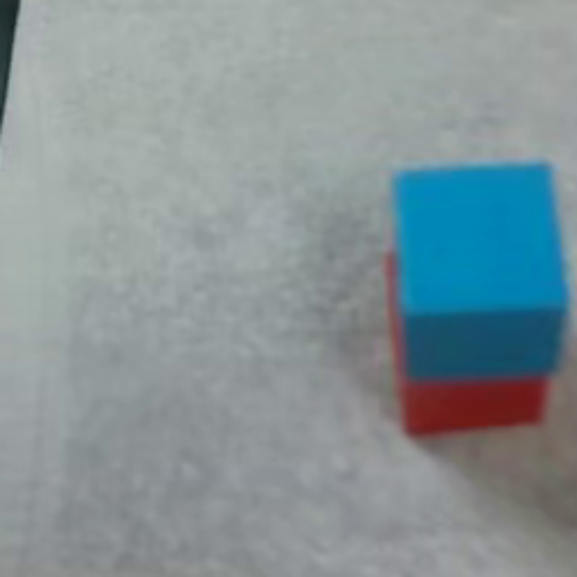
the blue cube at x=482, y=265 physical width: 0.037 m.
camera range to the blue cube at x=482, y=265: 0.317 m.
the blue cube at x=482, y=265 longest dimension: 0.052 m.
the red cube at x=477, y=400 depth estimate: 0.361 m.
